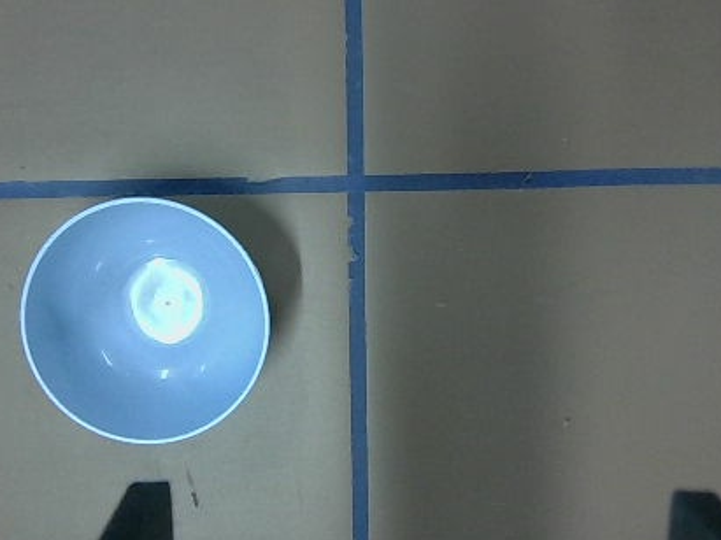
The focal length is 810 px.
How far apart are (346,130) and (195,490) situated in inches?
9.59

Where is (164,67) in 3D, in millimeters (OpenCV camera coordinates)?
(-115, -119, 470)

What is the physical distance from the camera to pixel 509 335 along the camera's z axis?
49.7cm

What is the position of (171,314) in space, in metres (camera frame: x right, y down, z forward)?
(-0.114, 0.027, 0.487)

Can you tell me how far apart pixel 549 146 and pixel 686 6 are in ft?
0.359

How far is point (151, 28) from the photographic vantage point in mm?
466

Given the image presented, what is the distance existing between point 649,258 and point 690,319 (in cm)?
4.5

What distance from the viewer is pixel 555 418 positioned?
1.660 feet

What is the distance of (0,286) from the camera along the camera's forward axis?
0.491 meters

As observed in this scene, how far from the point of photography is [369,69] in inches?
18.54

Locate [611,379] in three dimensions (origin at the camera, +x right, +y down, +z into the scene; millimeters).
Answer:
(152, 66, 502)

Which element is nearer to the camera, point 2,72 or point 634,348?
point 2,72

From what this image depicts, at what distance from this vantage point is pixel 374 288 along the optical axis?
1.617 feet

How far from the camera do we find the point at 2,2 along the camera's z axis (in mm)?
462

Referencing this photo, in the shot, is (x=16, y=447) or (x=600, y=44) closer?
(x=600, y=44)

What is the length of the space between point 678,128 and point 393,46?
17.2 centimetres

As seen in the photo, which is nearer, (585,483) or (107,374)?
(107,374)

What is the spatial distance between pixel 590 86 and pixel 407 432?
0.233 m

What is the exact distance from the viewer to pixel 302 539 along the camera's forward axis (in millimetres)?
519

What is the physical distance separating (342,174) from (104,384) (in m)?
0.186

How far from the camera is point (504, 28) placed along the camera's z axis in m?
0.468
